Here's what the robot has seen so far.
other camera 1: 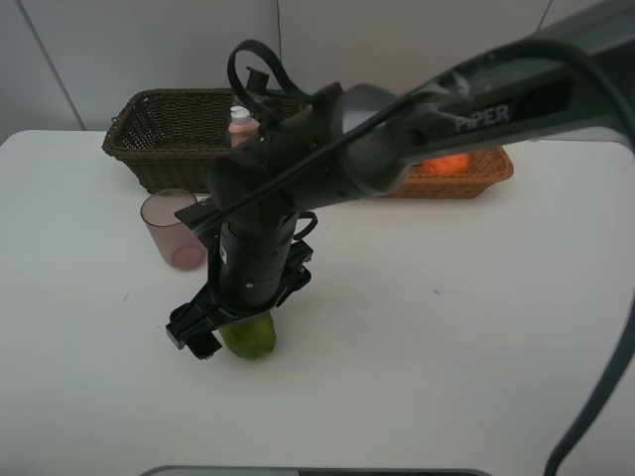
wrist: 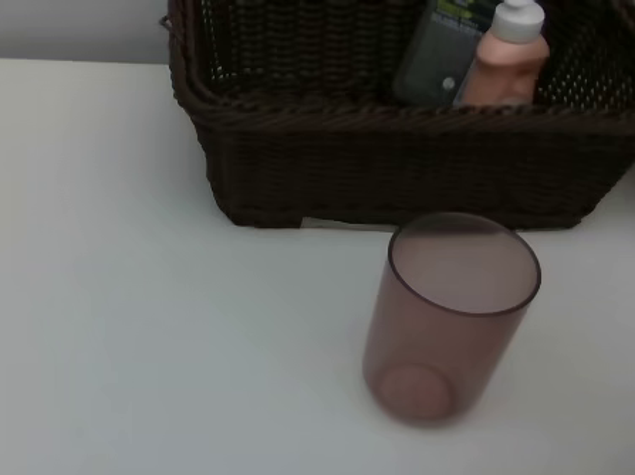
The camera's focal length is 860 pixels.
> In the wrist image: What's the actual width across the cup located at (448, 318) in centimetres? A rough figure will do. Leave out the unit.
6
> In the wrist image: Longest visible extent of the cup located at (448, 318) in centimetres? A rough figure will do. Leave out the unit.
11
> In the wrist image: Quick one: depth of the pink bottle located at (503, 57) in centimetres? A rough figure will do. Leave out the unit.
49
